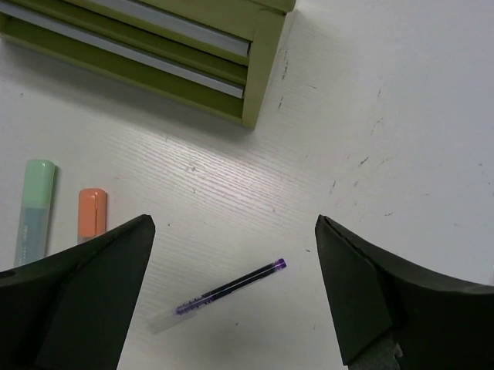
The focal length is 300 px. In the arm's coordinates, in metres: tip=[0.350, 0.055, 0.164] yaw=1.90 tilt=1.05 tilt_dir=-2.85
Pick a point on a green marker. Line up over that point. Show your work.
Green marker: pixel (40, 171)
Spot straight below the gripper: (230, 231)
Offset right in the image ~ -0.177 m
Offset up in the image ~ 0.052 m
Image right, in the arm's axes = (cos(yaw), sin(yaw)) = (cos(1.90), sin(1.90)) = (-0.323, 0.946)
Image up, in the arm's axes = (-sin(yaw), cos(yaw)) = (-0.946, -0.323)
Move = offset right * image right + offset up * image up = -0.177 * (-0.323, 0.946) + 0.052 * (-0.946, -0.323) = (0.008, -0.184) m
Goal = tip + move = (0.350, 0.055) + (0.008, -0.184) = (0.358, -0.129) m
Distance to move = sqrt(0.008**2 + (-0.184)**2) = 0.184 m
Lined up before moving (within 0.02 m)? 0.184 >= 0.02, so no
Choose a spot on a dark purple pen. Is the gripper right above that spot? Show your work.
Dark purple pen: pixel (165, 320)
Spot straight below the gripper: (230, 231)
Offset right in the image ~ -0.060 m
Offset up in the image ~ -0.084 m
Image right, in the arm's axes = (cos(yaw), sin(yaw)) = (cos(1.90), sin(1.90)) = (-0.323, 0.946)
Image up, in the arm's axes = (-sin(yaw), cos(yaw)) = (-0.946, -0.323)
Move = offset right * image right + offset up * image up = -0.060 * (-0.323, 0.946) + (-0.084) * (-0.946, -0.323) = (0.099, -0.030) m
Goal = tip + move = (0.350, 0.055) + (0.099, -0.030) = (0.449, 0.025) m
Distance to move = sqrt(0.099**2 + (-0.030)**2) = 0.103 m
Lined up (within 0.02 m)? 0.103 >= 0.02, so no
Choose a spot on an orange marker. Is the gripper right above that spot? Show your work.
Orange marker: pixel (91, 200)
Spot straight below the gripper: (230, 231)
Offset right in the image ~ -0.129 m
Offset up in the image ~ 0.026 m
Image right, in the arm's axes = (cos(yaw), sin(yaw)) = (cos(1.90), sin(1.90)) = (-0.323, 0.946)
Image up, in the arm's axes = (-sin(yaw), cos(yaw)) = (-0.946, -0.323)
Move = offset right * image right + offset up * image up = -0.129 * (-0.323, 0.946) + 0.026 * (-0.946, -0.323) = (0.017, -0.130) m
Goal = tip + move = (0.350, 0.055) + (0.017, -0.130) = (0.367, -0.075) m
Distance to move = sqrt(0.017**2 + (-0.130)**2) = 0.131 m
Lined up (within 0.02 m)? 0.131 >= 0.02, so no
